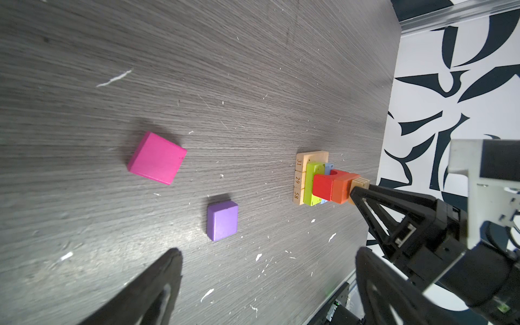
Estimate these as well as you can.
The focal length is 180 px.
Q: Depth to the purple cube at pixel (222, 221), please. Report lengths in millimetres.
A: 183
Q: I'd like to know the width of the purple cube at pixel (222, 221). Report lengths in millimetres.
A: 32
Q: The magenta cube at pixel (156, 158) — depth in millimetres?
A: 135
